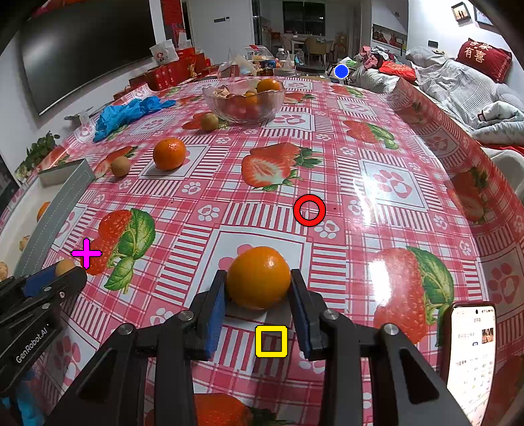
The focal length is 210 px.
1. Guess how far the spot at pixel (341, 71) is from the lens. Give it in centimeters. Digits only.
172
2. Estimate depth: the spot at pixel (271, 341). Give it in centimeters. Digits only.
10
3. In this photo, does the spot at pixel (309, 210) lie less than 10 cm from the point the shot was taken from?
nope
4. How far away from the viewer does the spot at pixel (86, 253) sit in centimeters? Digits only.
14
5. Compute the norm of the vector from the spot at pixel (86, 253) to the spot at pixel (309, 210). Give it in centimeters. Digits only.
21
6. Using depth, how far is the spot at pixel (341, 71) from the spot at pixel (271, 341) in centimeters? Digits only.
244
